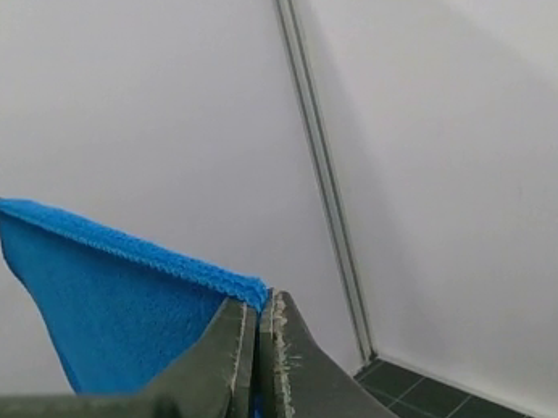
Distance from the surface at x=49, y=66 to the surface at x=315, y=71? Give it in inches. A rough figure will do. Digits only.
18
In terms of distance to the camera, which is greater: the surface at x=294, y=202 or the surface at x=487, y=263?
surface at x=294, y=202
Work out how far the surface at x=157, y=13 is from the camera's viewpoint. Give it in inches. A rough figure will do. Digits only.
39
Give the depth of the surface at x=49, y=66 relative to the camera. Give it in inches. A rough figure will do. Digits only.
35
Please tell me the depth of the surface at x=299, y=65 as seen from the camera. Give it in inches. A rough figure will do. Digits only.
44
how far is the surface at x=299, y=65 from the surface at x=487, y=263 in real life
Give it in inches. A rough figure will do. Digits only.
18
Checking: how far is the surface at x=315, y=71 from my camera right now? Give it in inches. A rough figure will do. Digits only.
44
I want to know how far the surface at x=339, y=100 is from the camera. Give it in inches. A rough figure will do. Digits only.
44
